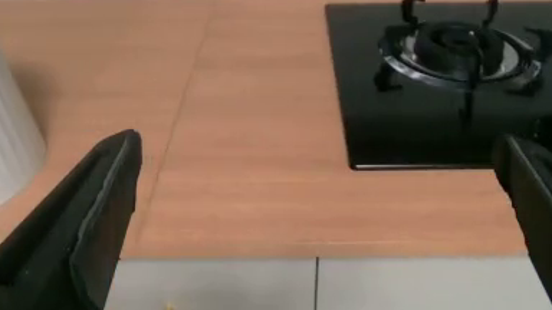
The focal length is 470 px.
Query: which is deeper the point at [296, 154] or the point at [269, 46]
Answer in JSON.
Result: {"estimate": "point at [269, 46]"}
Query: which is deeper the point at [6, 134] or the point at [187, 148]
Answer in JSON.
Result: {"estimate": "point at [187, 148]"}
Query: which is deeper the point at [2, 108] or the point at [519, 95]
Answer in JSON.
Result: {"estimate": "point at [519, 95]"}
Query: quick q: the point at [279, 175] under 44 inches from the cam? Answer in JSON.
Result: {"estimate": true}
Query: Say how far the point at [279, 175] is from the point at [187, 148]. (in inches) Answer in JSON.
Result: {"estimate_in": 4.4}
